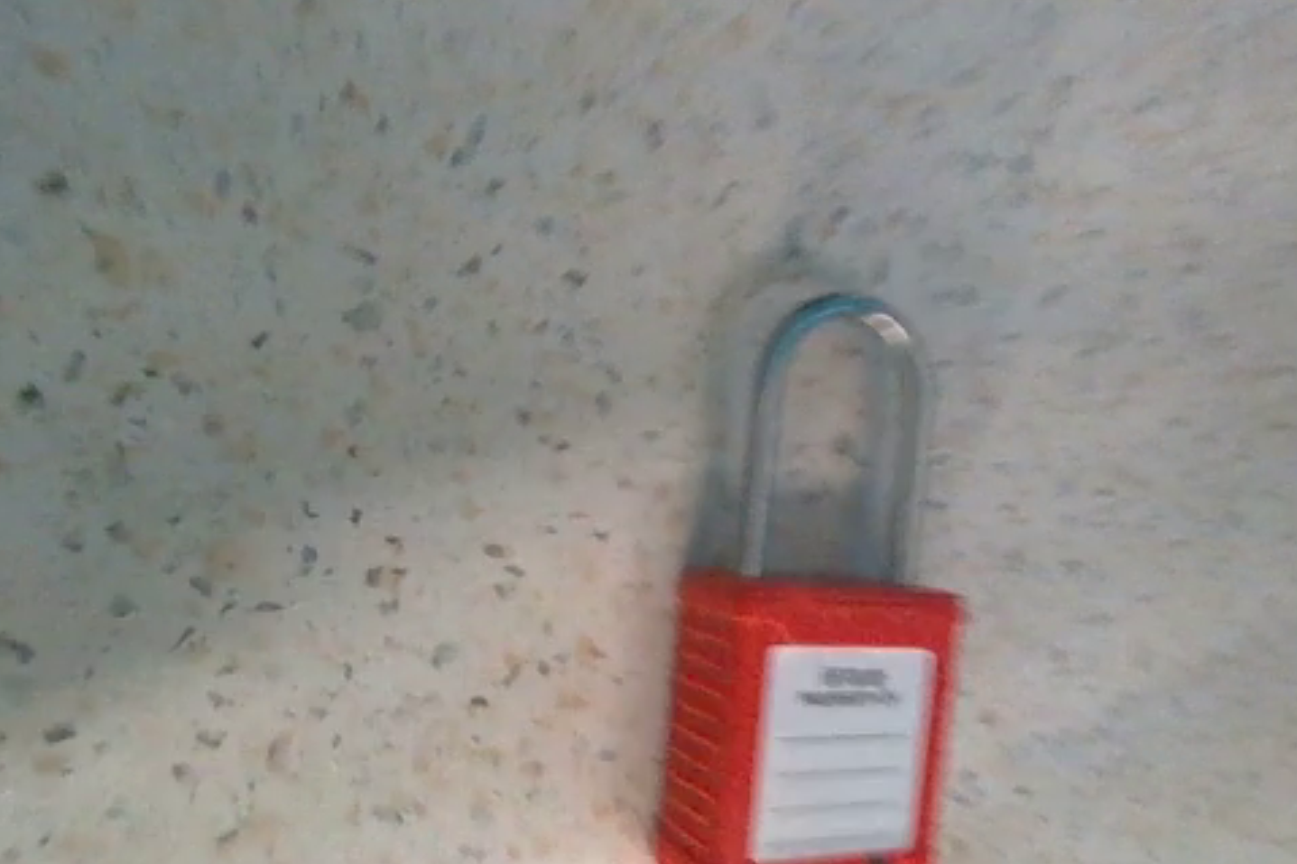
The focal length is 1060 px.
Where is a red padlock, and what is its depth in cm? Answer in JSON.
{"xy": [810, 694], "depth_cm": 14.4}
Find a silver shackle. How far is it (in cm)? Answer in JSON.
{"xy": [894, 478], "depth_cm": 17.2}
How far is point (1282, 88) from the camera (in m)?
0.209
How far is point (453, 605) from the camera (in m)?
0.137
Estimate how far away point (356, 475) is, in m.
0.129
